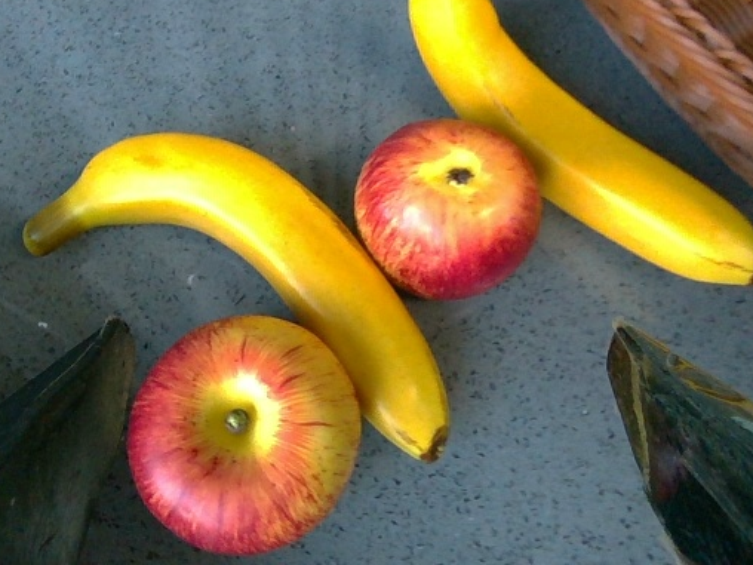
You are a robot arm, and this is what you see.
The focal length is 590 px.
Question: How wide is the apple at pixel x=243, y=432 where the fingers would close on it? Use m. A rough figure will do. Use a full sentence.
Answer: Side to side, the width of the apple at pixel x=243, y=432 is about 0.07 m.

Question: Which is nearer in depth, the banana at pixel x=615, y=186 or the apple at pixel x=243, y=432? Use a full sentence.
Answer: Between the banana at pixel x=615, y=186 and the apple at pixel x=243, y=432, the one closer to the camera is the apple.

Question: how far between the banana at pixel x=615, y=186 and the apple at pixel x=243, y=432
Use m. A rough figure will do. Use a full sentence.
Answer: A string stretched from the banana at pixel x=615, y=186 to the apple at pixel x=243, y=432 would measure 0.17 m.

